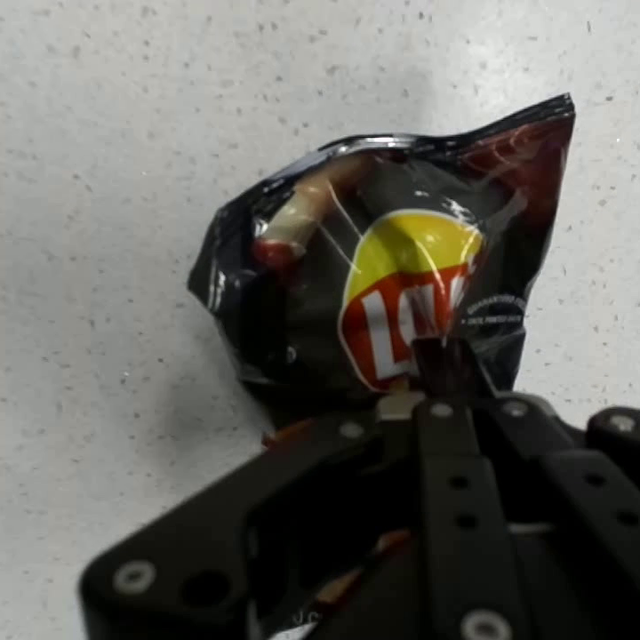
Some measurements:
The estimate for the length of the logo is 0.047 m.
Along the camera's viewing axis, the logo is 0.161 m out.
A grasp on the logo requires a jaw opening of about 0.028 m.
